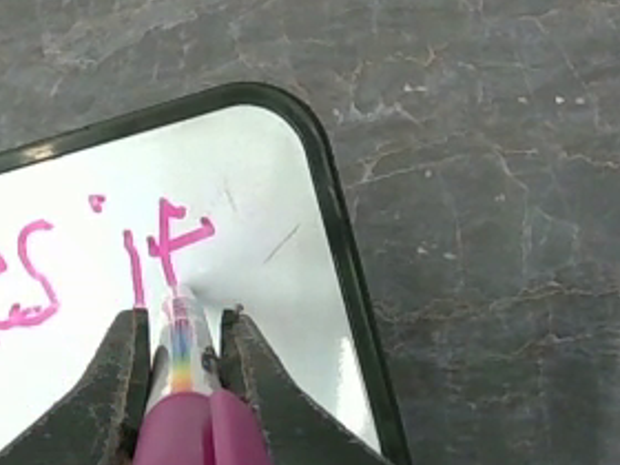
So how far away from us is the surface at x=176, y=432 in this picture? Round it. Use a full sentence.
Measured from the camera, the surface at x=176, y=432 is 9 cm away.
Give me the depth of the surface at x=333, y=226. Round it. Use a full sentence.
The distance from the camera to the surface at x=333, y=226 is 21 cm.
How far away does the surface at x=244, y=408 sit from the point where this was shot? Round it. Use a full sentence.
The depth at the surface at x=244, y=408 is 10 cm.
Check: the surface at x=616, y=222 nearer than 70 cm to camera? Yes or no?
yes
